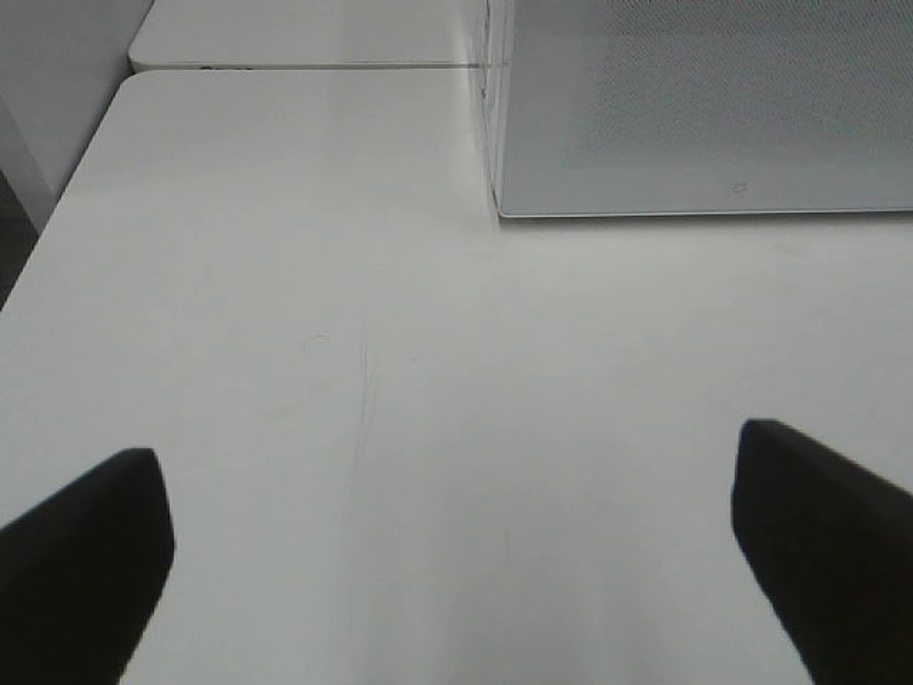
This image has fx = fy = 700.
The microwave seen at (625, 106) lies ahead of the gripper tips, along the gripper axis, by thirty-eight centimetres.
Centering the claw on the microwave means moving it twelve centimetres to the right and three centimetres up.
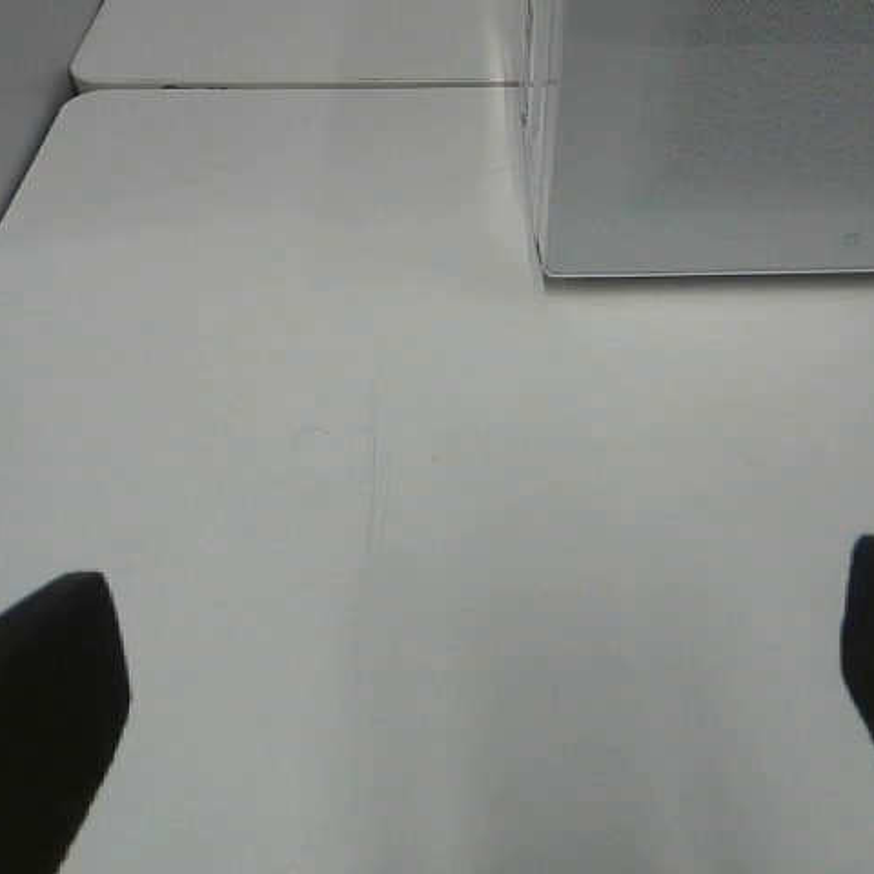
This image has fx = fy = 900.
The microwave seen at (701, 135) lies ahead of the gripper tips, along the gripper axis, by thirty-seven centimetres.
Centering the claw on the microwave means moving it eleven centimetres to the right and three centimetres up.
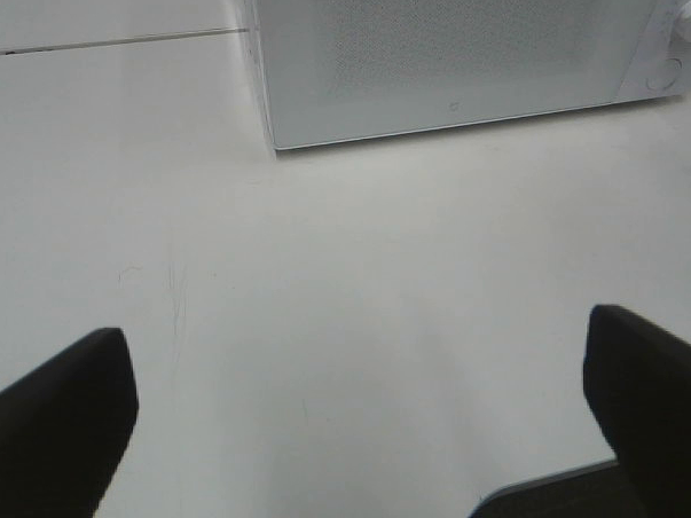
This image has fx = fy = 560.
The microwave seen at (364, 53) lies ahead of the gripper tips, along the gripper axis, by thirty-nine centimetres.
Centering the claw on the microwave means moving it one centimetre to the right and three centimetres up.
